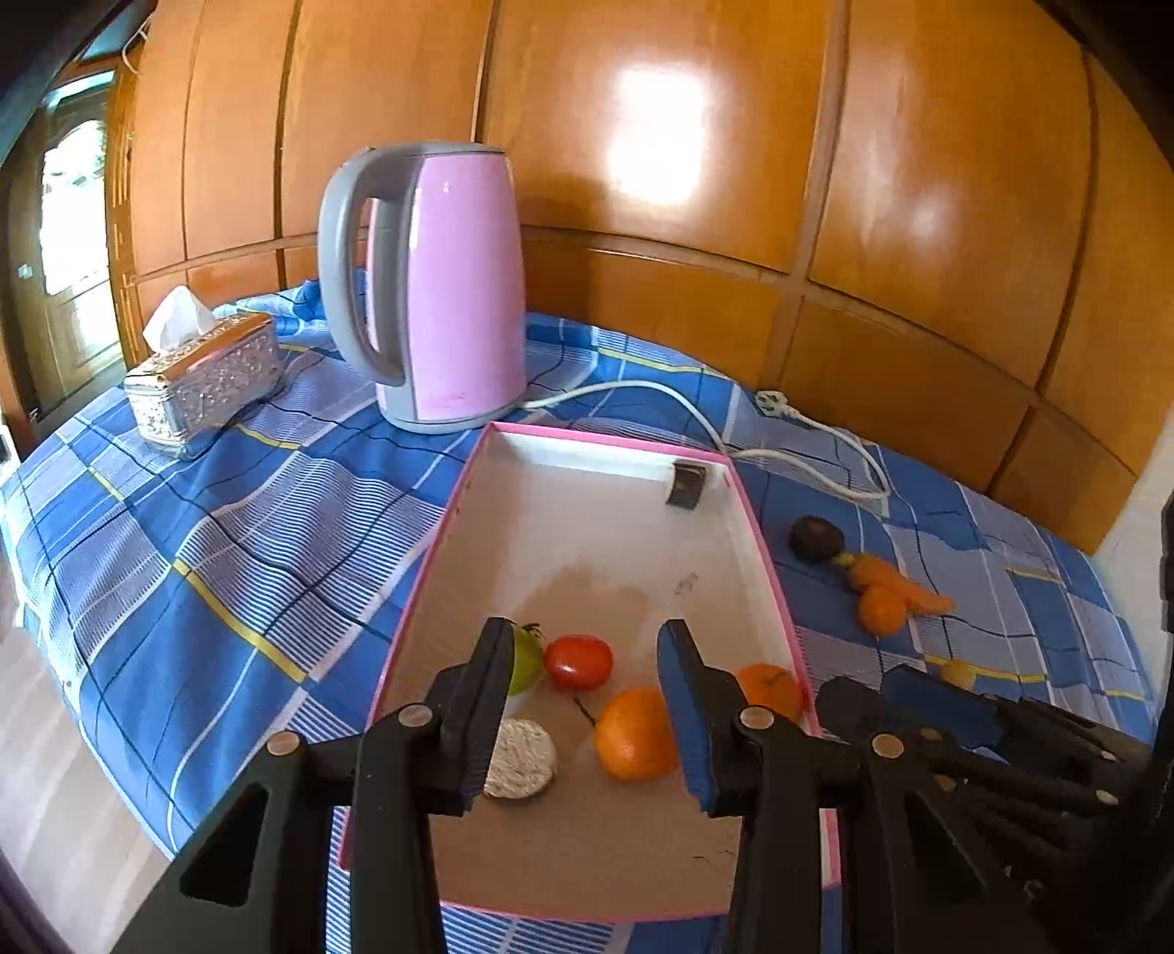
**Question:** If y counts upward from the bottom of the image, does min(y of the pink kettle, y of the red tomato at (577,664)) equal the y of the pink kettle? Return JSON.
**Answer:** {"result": "no"}

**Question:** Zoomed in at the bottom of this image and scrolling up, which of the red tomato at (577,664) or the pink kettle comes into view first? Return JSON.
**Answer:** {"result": "the red tomato"}

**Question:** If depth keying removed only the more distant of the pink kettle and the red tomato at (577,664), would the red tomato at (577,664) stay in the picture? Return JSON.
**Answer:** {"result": "yes"}

